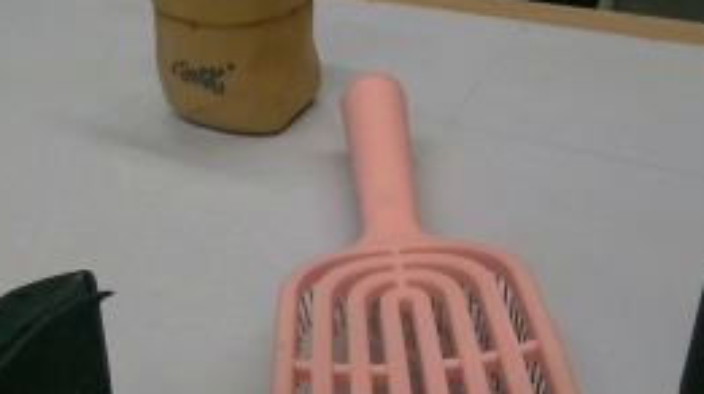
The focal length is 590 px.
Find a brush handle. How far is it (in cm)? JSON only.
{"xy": [376, 111], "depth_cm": 24.0}
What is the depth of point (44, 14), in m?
0.452
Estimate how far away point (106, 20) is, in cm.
43.7
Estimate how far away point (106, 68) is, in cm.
37.3
